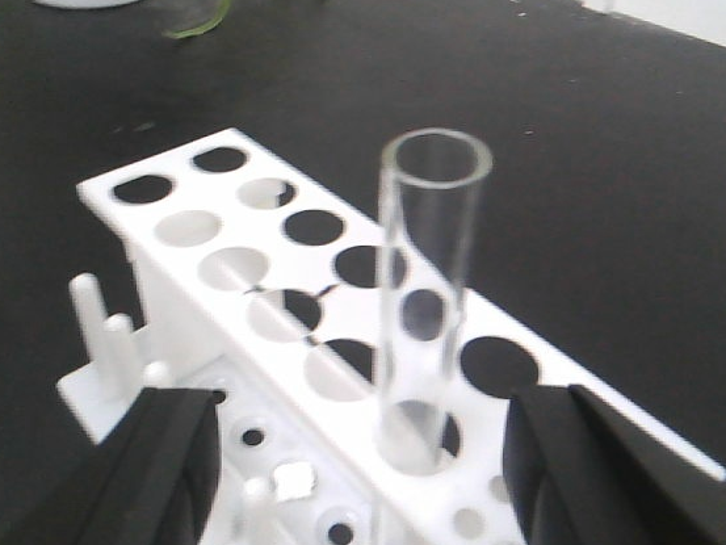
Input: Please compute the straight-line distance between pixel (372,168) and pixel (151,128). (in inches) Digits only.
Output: 6.5
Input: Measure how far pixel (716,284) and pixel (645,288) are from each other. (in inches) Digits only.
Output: 1.6
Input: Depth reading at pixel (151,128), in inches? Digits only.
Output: 18.5
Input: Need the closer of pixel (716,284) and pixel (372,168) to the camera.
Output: pixel (716,284)
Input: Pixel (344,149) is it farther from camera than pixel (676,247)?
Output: yes
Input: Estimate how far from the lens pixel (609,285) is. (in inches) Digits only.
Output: 14.2
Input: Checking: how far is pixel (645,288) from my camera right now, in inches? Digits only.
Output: 14.2
